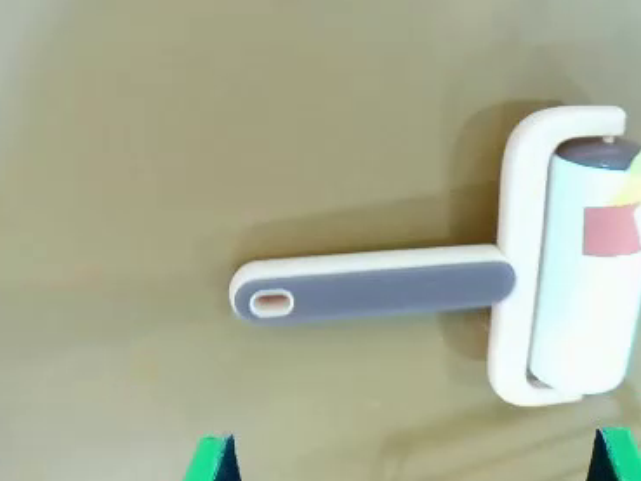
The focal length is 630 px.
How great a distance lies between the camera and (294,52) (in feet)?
0.748

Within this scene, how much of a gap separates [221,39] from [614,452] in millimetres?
186

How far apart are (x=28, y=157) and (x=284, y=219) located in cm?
10.5

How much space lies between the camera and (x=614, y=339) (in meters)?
0.240

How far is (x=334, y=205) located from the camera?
0.254m

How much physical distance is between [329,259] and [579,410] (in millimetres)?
184

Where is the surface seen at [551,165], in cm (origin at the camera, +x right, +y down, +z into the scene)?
(8.5, -2.9, 22.3)

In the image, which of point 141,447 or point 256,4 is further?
point 141,447

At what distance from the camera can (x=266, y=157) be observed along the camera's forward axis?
9.54 inches

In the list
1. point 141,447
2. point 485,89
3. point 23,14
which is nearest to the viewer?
point 23,14

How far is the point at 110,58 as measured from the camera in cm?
21.8

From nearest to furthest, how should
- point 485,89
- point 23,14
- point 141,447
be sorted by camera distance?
1. point 23,14
2. point 485,89
3. point 141,447

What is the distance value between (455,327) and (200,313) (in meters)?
0.117

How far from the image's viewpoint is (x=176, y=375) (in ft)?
0.897

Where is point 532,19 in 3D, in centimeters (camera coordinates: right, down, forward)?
(8.3, -9.0, 23.4)

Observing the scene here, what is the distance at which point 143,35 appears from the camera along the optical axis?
0.217 m

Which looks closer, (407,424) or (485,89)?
(485,89)

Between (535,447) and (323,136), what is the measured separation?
213 mm

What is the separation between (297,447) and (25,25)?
0.225 m

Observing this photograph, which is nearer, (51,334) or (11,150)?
(11,150)

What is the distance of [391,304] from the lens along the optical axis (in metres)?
0.242

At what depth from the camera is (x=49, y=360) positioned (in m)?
0.260

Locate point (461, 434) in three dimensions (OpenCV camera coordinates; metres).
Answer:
(0.072, 0.102, 0.313)
